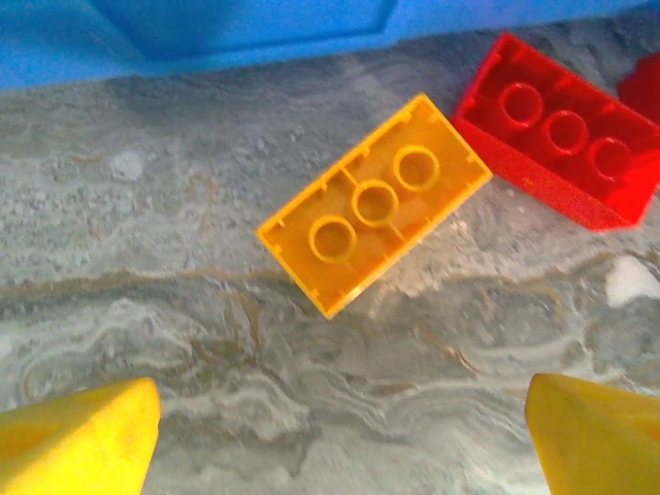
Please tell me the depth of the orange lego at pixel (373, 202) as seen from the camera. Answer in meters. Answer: 0.119 meters
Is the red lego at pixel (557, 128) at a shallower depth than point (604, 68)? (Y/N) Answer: Y
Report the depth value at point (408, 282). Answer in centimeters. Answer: 13.8 centimeters
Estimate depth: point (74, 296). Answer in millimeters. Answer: 131 millimeters
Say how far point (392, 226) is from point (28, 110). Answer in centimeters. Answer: 12.5 centimeters
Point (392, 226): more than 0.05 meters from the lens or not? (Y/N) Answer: Y
